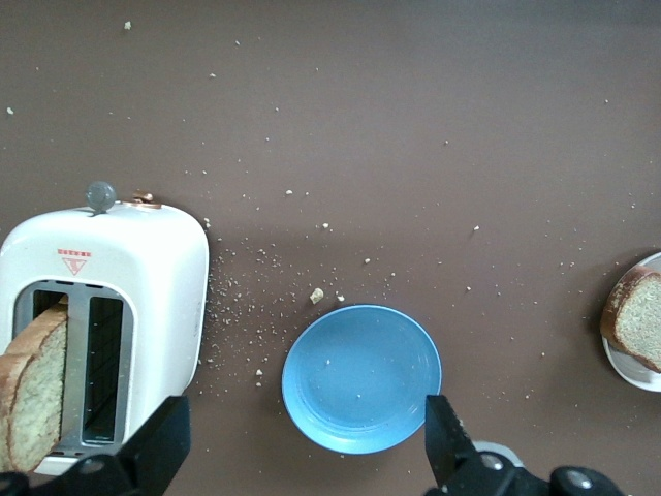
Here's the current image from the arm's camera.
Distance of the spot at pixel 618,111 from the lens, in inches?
Its depth is about 19.2 inches.

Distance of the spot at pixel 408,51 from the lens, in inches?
Its depth is about 17.8 inches.

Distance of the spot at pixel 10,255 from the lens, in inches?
Its depth is about 11.7 inches.

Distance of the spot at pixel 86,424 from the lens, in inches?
Its depth is about 13.1 inches.

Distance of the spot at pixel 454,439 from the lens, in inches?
Its depth is about 4.5 inches.

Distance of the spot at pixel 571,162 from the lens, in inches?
Its depth is about 19.4 inches.

